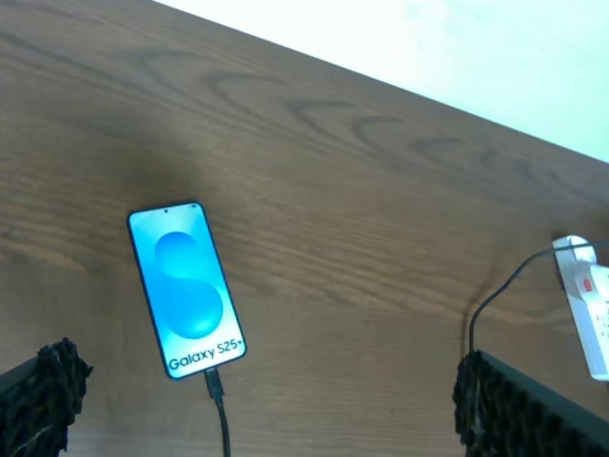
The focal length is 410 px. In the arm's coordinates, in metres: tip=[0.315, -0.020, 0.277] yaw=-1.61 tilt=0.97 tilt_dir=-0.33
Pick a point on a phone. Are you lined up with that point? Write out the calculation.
Phone: at (194, 316)
Where the gripper would land if lowered straight down: (130, 411)
Gap right in the picture: about 0.043 m
Gap up in the picture: about 0.079 m
Picture right, in the arm's axes = (cos(yaw), sin(yaw)) = (cos(-1.61), sin(-1.61)) = (-0.039, -0.999)
Picture up, in the arm's axes = (-sin(yaw), cos(yaw)) = (0.999, -0.039)
Move = gap right * picture right + gap up * picture up = 0.043 * (-0.039, -0.999) + 0.079 * (0.999, -0.039) = (0.077, -0.046) m
New position = tip + move = (0.315, -0.020) + (0.077, -0.046) = (0.392, -0.066) m
Length of the move = sqrt(0.077^2 + (-0.046)^2) = 0.090 m
Lined up (within 0.02 m)? 0.090 >= 0.02, so no
